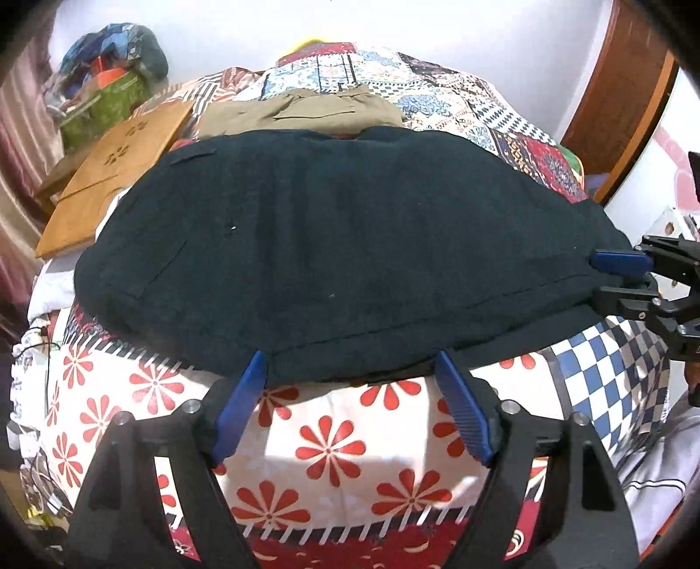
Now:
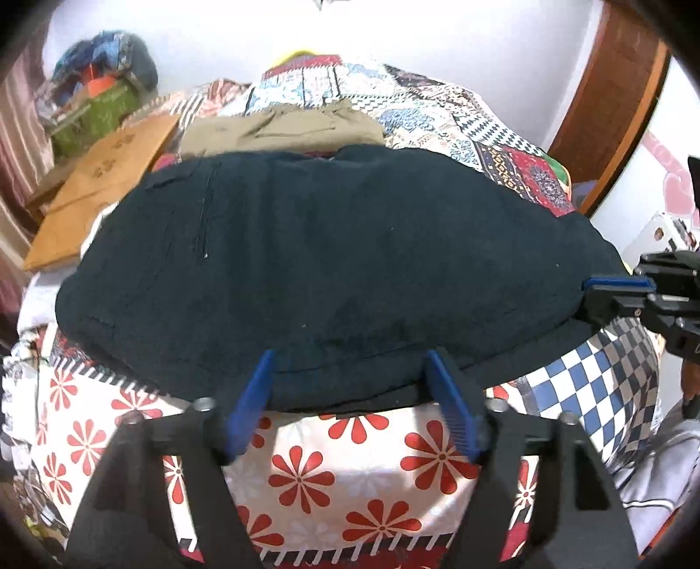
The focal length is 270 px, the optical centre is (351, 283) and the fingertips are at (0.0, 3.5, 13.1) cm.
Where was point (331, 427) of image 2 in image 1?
[363, 395]
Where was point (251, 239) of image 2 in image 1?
[280, 211]
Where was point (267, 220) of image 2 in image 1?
[296, 193]
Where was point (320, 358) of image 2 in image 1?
[353, 327]
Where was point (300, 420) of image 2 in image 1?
[329, 389]
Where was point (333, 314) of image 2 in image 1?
[363, 286]
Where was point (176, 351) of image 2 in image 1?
[200, 323]
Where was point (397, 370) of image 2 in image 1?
[427, 340]
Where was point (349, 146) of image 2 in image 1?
[370, 128]
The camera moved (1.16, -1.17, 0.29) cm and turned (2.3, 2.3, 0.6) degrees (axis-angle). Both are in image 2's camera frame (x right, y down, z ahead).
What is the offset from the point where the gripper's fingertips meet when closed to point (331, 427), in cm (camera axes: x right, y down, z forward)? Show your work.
Match in image 1: (363, 395)
Lens distortion: too large to triangulate
Estimated depth ~ 12.3 cm
Right of the camera ~ -1.0 cm
Down from the camera ~ 7.3 cm
From the fingertips = (right, down, depth) - fingertips = (-1.0, 7.3, 12.3) - (0.0, 3.5, 13.1) = (-1.0, 3.8, -0.8) cm
Between the fingers? no
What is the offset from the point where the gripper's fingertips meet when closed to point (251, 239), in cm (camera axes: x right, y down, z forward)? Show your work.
Match in image 1: (280, 211)
Lens distortion: too large to triangulate
Estimated depth ~ 16.6 cm
Right of the camera ~ -6.6 cm
Down from the camera ~ -2.9 cm
From the fingertips = (right, down, depth) - fingertips = (-6.6, -2.9, 16.6) - (0.0, 3.5, 13.1) = (-6.6, -6.4, 3.5) cm
Between the fingers? no
